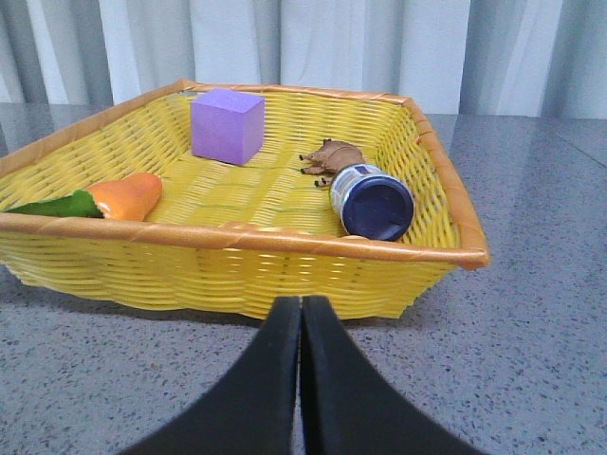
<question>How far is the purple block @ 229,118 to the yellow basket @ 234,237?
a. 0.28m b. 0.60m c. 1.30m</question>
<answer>a. 0.28m</answer>
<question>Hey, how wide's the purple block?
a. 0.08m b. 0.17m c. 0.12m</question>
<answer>a. 0.08m</answer>
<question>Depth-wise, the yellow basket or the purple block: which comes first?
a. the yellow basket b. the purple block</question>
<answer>a. the yellow basket</answer>
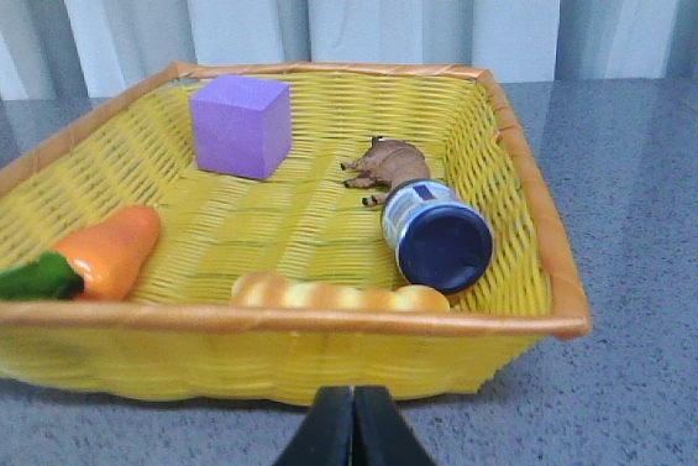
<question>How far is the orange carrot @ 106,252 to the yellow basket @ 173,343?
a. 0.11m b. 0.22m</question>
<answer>a. 0.11m</answer>
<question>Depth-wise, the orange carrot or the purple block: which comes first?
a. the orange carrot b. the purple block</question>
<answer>a. the orange carrot</answer>
